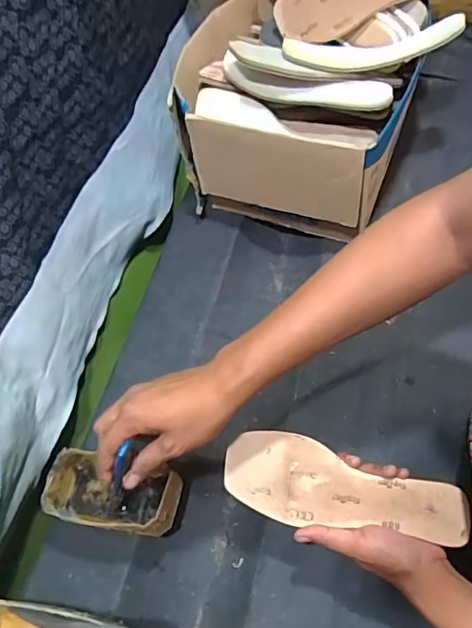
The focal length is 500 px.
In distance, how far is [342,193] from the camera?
63.3 centimetres

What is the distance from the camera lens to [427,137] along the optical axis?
82.7 cm

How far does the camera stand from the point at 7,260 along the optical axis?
2.478ft

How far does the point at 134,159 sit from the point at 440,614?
90.1 cm

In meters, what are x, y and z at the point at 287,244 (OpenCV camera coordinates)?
(0.091, -0.104, 0.769)

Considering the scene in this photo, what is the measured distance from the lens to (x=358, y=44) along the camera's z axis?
2.296 ft

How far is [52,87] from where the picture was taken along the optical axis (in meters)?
0.782

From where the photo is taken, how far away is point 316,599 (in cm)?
49.8

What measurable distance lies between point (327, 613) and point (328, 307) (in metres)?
0.322

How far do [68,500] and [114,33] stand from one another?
736 millimetres

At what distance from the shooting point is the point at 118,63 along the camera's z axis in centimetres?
91.4

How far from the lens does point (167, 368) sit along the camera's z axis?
2.153ft

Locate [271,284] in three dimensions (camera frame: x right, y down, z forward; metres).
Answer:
(0.064, -0.040, 0.740)

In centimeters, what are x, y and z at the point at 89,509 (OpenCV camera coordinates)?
(-15.1, 21.7, 56.4)

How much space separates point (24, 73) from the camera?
72.4cm

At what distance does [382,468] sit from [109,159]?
29.01 inches

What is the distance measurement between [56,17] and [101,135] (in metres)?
0.192

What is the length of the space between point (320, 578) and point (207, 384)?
0.259 meters
